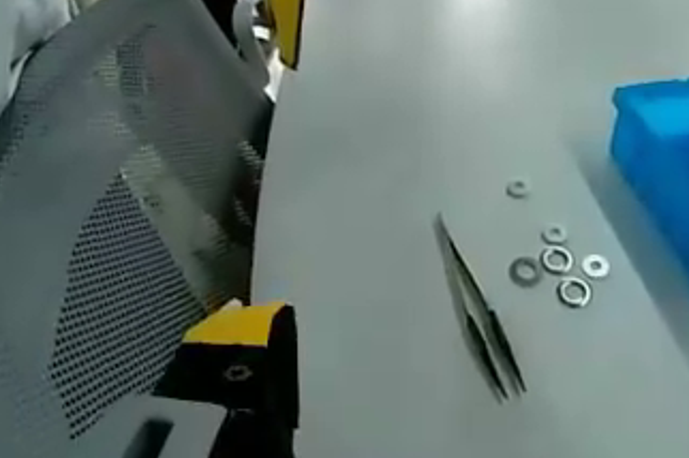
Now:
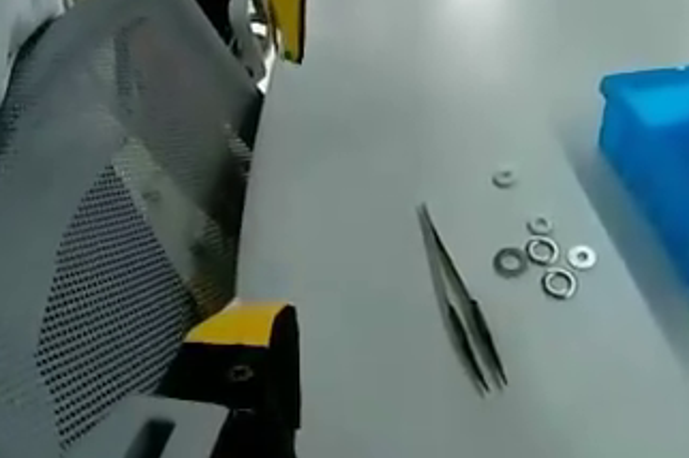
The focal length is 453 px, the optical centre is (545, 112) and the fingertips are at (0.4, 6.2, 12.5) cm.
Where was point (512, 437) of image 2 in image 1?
[522, 443]
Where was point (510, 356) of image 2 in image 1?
[527, 364]
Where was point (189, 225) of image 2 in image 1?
[201, 235]
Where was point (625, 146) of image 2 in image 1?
[636, 157]
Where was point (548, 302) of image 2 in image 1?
[563, 311]
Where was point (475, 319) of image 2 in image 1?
[493, 329]
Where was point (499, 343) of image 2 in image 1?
[517, 352]
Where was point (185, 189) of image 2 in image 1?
[196, 198]
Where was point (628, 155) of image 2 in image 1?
[638, 165]
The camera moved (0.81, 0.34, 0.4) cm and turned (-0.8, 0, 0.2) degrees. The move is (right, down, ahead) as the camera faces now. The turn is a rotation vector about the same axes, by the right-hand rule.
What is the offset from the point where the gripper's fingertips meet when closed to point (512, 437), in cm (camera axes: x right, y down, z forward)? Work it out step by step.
In image 1: (522, 443)
Lens distortion: too large to triangulate
Estimated depth ≈ 16.4 cm
Right of the camera ≈ -1.5 cm
Down from the camera ≈ 14.5 cm
From the fingertips = (right, down, depth) - fingertips = (-1.5, 14.5, 16.4) - (0.4, 6.2, 12.5) = (-1.9, 8.3, 3.9) cm
Between the fingers? no
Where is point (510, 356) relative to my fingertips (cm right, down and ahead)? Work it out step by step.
In image 1: (527, 364)
Lens distortion: too large to triangulate
Estimated depth ≈ 19.8 cm
Right of the camera ≈ -1.7 cm
Down from the camera ≈ 11.9 cm
From the fingertips = (right, down, depth) - fingertips = (-1.7, 11.9, 19.8) - (0.4, 6.2, 12.5) = (-2.1, 5.7, 7.3) cm
Between the fingers? no
